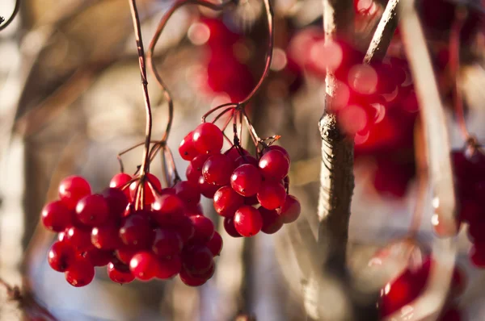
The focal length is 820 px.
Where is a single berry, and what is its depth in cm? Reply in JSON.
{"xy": [73, 190], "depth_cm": 23.7}
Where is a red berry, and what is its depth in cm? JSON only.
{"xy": [137, 230], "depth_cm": 21.7}
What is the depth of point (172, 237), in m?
0.220
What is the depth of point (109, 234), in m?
0.220
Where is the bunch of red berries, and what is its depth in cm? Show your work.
Location: (131, 232)
Edges: (42, 221), (221, 240)
Size in the image = sqrt((221 - 42)^2 + (240 - 221)^2) = 180 px
Actual size: about 5.0 cm
Distance = focal length * actual size / size in the image = 820 * 5.0 / 180 = 22.8 cm
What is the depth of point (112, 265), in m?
0.232
